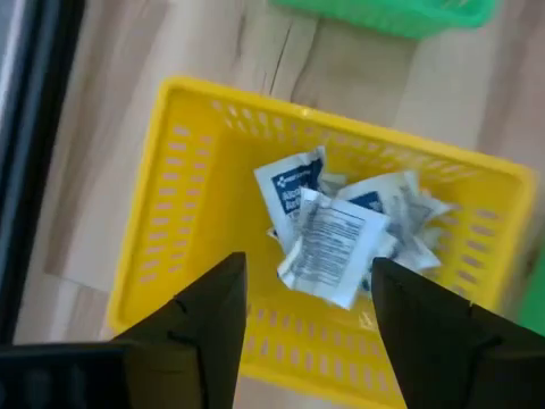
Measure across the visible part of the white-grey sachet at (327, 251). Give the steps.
Actual size ≈ 4.8 cm
Edge pixels: (312, 294), (346, 201)
Size in pixels = sqrt((346 - 312)^2 + (294 - 201)^2) = 99 px
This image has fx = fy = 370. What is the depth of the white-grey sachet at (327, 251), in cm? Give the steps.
Distance = focal length * actual size / size in pixels = 370 * 4.8 / 99 = 17.9 cm
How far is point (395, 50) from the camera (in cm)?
19.6
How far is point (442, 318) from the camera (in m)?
0.070
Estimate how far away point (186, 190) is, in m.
0.187
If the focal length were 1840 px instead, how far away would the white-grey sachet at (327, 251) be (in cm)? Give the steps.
Distance = focal length * actual size / size in pixels = 1840 * 4.8 / 99 = 89.2 cm
